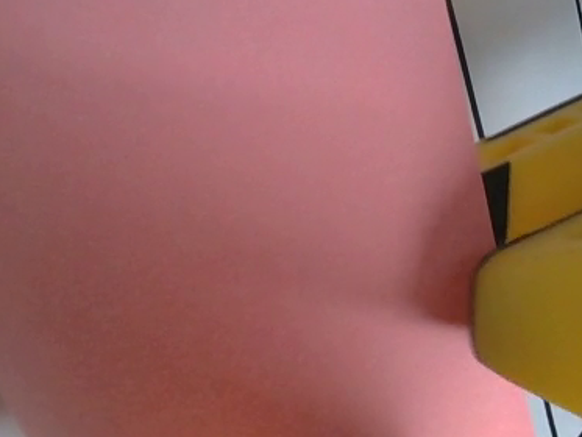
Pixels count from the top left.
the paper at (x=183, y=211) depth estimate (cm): 9.1
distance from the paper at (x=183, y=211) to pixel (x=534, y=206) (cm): 6.4
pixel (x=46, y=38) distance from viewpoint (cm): 8.9
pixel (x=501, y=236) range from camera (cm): 11.1
